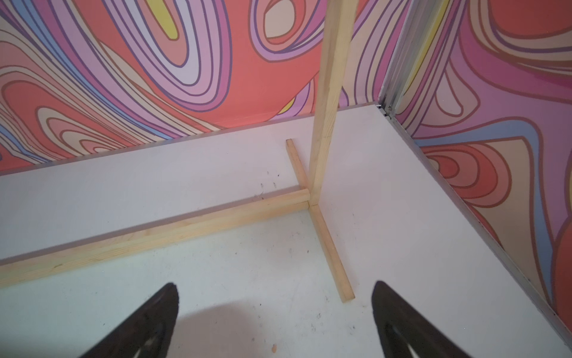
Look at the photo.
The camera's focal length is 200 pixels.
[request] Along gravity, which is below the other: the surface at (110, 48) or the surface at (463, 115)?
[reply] The surface at (463, 115)
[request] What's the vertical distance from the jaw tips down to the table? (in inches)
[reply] 7.7 inches
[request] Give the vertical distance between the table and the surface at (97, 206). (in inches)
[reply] 0.0 inches
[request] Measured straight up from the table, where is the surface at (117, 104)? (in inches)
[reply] 3.3 inches
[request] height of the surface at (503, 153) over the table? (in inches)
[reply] 2.5 inches
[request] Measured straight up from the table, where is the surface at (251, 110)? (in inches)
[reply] 0.7 inches
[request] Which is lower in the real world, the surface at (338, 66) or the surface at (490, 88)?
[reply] The surface at (490, 88)
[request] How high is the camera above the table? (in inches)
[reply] 11.9 inches
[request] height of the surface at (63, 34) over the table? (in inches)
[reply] 8.0 inches
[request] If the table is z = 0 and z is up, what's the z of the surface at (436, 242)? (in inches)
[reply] 0.0 inches
